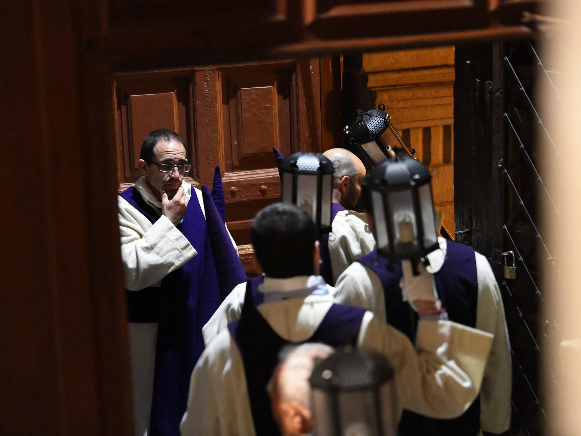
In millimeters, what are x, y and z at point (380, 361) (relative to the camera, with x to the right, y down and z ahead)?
(174, 280, 2790)

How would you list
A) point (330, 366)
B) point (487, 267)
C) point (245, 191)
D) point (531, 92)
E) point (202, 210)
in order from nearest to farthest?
point (330, 366) < point (487, 267) < point (531, 92) < point (202, 210) < point (245, 191)

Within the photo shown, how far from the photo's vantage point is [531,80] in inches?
217

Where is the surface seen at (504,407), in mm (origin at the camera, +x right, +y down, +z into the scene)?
(618, 546, 4143)

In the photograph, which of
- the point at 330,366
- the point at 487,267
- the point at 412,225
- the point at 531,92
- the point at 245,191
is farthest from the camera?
the point at 245,191

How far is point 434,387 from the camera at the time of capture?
11.1 feet

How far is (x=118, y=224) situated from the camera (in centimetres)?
329

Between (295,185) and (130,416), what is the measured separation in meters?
1.28

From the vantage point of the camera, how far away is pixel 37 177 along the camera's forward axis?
10.6 ft

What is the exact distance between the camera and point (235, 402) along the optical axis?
3.57 m

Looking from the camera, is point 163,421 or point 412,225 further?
point 163,421

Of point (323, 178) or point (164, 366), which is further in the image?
point (164, 366)

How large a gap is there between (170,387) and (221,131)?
8.55ft

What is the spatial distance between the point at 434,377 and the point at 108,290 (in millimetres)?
790

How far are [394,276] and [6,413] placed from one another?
121cm

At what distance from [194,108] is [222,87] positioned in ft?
0.74

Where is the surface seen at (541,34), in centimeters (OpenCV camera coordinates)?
(58, -42, 331)

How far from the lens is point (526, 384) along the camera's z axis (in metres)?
5.87

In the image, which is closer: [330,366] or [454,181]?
[330,366]

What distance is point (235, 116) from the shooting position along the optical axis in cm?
872

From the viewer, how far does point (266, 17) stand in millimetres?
3260

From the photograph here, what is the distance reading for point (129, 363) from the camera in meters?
3.38

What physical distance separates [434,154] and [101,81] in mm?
5594
